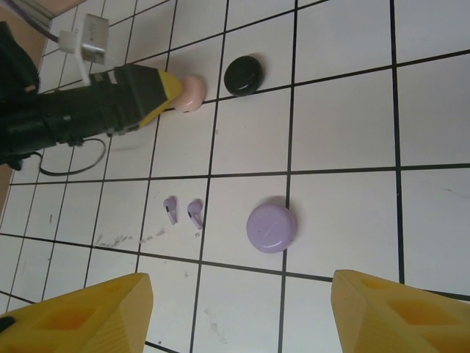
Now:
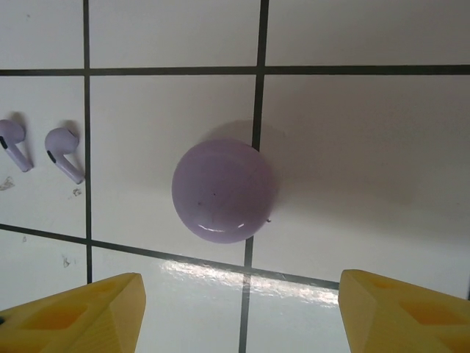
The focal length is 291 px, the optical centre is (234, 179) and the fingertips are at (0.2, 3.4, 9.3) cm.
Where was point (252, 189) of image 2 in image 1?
[284, 224]
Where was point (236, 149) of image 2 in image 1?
[277, 207]
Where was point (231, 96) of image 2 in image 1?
[275, 184]
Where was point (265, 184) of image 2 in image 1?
[290, 222]
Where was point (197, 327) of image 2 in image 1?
[256, 310]
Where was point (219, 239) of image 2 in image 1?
[269, 251]
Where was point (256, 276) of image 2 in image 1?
[289, 276]
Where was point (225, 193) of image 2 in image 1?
[271, 226]
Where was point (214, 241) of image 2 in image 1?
[266, 252]
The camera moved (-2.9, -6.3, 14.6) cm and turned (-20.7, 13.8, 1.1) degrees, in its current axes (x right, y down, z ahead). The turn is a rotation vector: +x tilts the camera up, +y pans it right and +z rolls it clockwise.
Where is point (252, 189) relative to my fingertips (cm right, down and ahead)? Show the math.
Match in image 1: (284, 224)
Lens distortion: small
Without the rotation = (284, 224) rotated by (20.7, -13.8, -1.1) degrees = (213, 117)
Parallax in y = 117 - 189 = -72 px
Pixels from centre = 117 - 179 = -62 px
Depth = (focal length * move down - pixels from centre * move ahead) / parallax = (291 * (-6.3) - (-62) * 14.6) / (-72) = (-1833.3 - (-905.2)) / (-72) = -928.1 / (-72) = 12.9 cm
Right of the camera = (x - centre x) * depth / focal length = (252 - 234) * 12.9 / 291 = 0.8 cm
Down from the camera = (y - centre y) * depth / focal length = (189 - 179) * 12.9 / 291 = 0.4 cm
Offset = (right, down, depth) - fingertips = (0.8, 0.4, 12.9) - (0.2, 3.4, 9.3) = (0.6, -3.0, 3.6) cm
Between the fingers? no
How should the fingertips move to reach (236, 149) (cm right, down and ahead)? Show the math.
Match in image 1: (277, 207)
Lens distortion: small
Without the rotation = (277, 207) rotated by (20.7, -13.8, -1.1) degrees = (205, 99)
Parallax in y = 99 - 149 = -50 px
Pixels from centre = 99 - 179 = -80 px
Depth = (focal length * move down - pixels from centre * move ahead) / parallax = (291 * (-6.3) - (-80) * 14.6) / (-50) = (-1833.3 - (-1168)) / (-50) = -665.3 / (-50) = 13.3 cm
Right of the camera = (x - centre x) * depth / focal length = (236 - 234) * 13.3 / 291 = 0.1 cm
Down from the camera = (y - centre y) * depth / focal length = (149 - 179) * 13.3 / 291 = -1.4 cm
Offset = (right, down, depth) - fingertips = (0.1, -1.4, 13.3) - (0.2, 3.4, 9.3) = (-0.1, -4.8, 4.0) cm
Between the fingers? no
